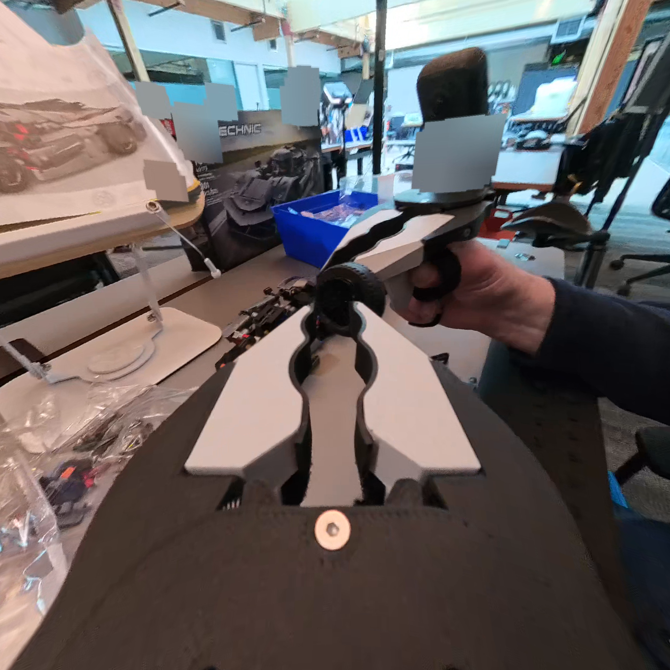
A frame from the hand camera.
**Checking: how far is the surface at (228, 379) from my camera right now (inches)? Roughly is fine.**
3 inches.

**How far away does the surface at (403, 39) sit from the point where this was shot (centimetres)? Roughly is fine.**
495 centimetres.

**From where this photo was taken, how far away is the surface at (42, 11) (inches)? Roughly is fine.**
179 inches.

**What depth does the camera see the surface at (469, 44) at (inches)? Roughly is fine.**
184 inches.

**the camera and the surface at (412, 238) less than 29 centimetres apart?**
Yes.

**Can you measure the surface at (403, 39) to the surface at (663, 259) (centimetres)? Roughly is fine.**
577 centimetres.

